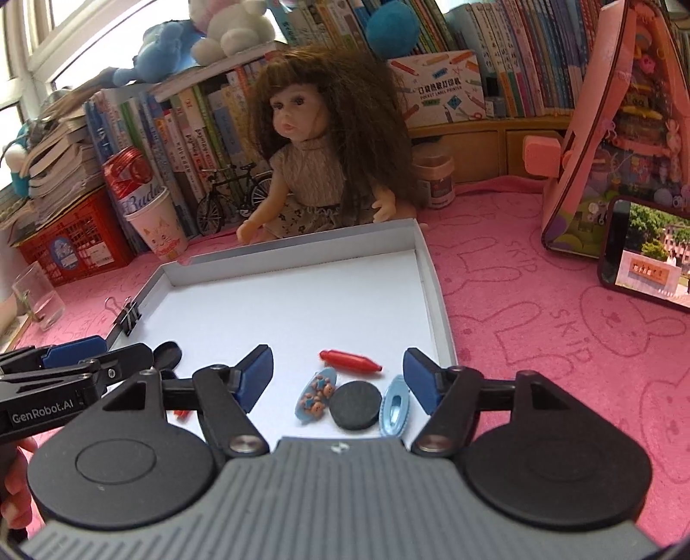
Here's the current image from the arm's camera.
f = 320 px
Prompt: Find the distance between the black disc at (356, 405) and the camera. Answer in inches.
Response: 7.2

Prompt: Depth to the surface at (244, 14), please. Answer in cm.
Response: 34.6

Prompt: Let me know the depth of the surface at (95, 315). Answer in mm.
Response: 367

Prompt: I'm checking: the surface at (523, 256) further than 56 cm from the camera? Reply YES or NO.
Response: NO

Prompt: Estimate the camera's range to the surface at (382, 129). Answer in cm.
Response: 29.3

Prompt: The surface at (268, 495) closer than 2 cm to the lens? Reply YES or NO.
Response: NO

